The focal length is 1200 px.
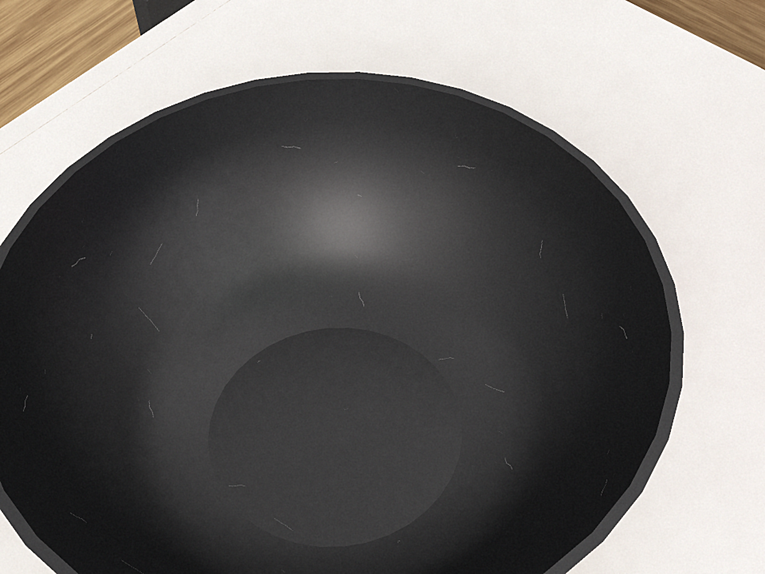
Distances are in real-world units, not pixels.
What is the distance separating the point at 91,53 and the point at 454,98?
90.2 cm

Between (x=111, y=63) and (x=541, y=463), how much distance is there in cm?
22.9

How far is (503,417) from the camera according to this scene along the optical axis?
0.34 m

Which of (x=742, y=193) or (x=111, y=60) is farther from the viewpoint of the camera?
(x=111, y=60)

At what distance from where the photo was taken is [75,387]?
0.32 metres

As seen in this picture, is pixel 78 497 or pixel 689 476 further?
pixel 689 476

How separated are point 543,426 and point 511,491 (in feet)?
0.07

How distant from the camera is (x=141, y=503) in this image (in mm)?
316

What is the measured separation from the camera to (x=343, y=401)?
345 millimetres

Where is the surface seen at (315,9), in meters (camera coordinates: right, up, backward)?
(-0.025, 0.106, -0.460)

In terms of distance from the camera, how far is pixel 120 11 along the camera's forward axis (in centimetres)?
117.9

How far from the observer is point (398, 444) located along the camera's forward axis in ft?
1.10

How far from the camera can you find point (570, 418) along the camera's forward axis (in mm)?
320

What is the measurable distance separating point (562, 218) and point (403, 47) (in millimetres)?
136

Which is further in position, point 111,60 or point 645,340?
point 111,60

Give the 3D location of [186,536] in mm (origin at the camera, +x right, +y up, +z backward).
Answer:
(-51, -65, -314)

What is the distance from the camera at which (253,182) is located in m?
0.36
